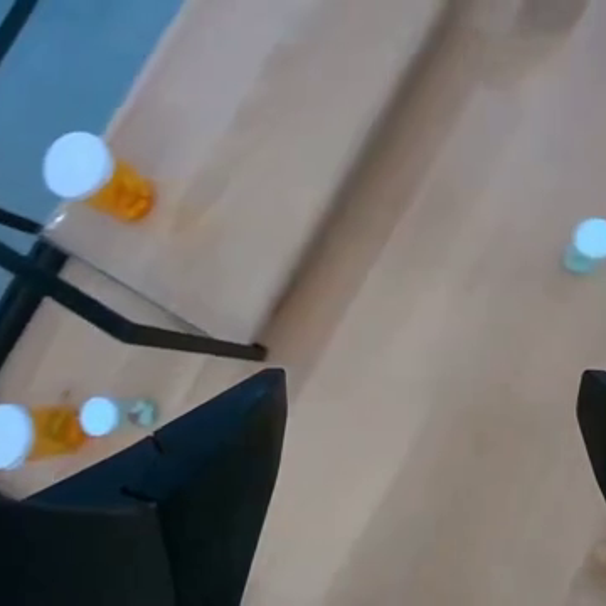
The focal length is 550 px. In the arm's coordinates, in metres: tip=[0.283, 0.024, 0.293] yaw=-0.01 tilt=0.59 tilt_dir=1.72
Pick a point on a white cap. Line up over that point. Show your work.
White cap: pixel (78, 162)
Going straight down, the gripper lands at: (438, 428)
Offset right in the image ≈ -0.233 m
Offset up in the image ≈ 0.172 m
Image right, in the arm's axes = (cos(yaw), sin(yaw)) = (cos(-0.01), sin(-0.01)) = (1.000, -0.010)
Image up, in the arm's axes = (-sin(yaw), cos(yaw)) = (0.010, 1.000)
Move = offset right × image right + offset up × image up = -0.233 × (1.000, -0.010) + 0.172 × (0.010, 1.000) = (-0.231, 0.174) m
Goal = tip + move = (0.283, 0.024) + (-0.231, 0.174) = (0.052, 0.198) m
Distance to move = √((-0.231)² + 0.174²) = 0.289 m
Lined up to begin with (within 0.02 m)? 0.289 ≥ 0.02, so no
